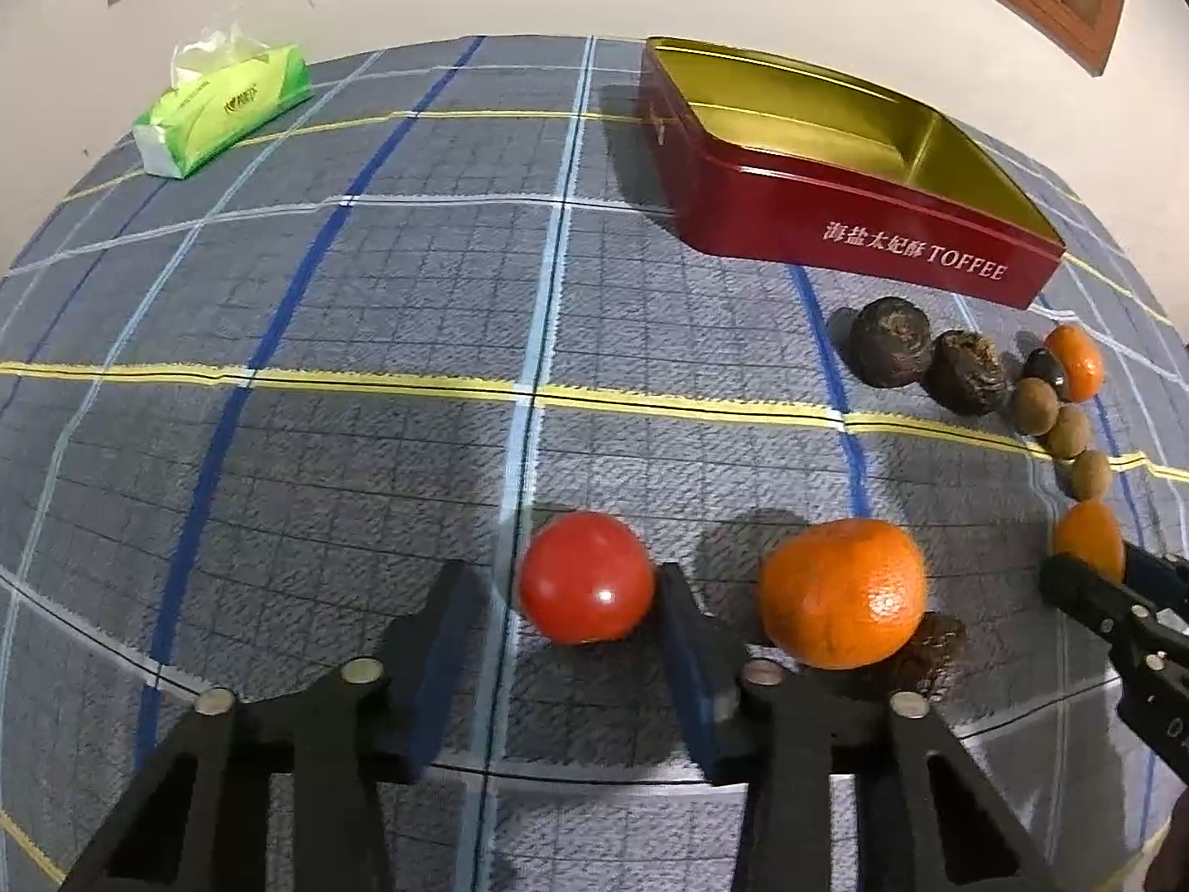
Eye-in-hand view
Operator: How wide is the red tomato, for grasping purposes?
Robot: 2.9 cm
Operator: Depth of the dark wrinkled fruit near (891, 331) from the viewer?
Robot: 15.1 cm
